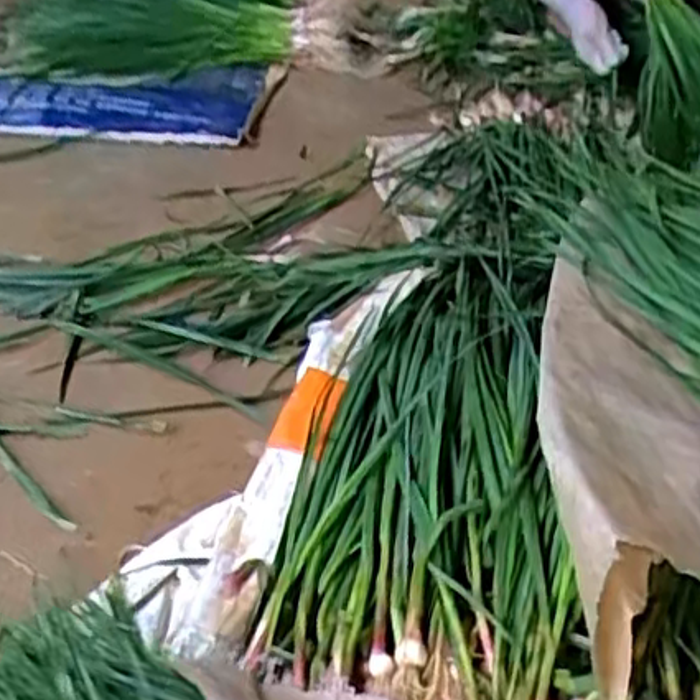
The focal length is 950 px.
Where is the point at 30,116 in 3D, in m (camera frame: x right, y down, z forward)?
(-0.484, -0.355, 1.456)

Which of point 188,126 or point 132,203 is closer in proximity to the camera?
point 132,203

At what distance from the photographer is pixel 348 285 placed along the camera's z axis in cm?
103.1

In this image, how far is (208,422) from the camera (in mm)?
916

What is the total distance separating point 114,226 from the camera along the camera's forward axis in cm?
125.7

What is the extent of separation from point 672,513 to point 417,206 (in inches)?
29.31

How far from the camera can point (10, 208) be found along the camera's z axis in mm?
1288

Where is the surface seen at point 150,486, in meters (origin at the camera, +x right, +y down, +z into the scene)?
(-0.178, 0.122, 0.862)

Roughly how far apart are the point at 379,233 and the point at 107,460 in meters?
0.48

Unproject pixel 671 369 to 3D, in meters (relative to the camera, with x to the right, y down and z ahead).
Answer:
(0.250, 0.015, 0.733)

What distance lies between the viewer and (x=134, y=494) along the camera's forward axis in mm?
854

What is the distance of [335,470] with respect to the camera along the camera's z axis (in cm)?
73.9

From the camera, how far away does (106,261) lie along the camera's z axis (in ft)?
3.72

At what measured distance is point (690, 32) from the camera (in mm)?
1331

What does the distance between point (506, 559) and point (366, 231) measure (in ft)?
2.05

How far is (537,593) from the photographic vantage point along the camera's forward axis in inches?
24.16

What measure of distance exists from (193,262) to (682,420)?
0.65m

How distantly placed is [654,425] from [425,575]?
194mm

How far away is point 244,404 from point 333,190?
45.5 cm

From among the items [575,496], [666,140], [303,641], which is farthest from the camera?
[666,140]

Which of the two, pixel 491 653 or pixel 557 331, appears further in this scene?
pixel 557 331

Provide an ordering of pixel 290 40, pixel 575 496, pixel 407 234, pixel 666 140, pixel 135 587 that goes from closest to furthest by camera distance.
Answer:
pixel 575 496 < pixel 135 587 < pixel 666 140 < pixel 407 234 < pixel 290 40
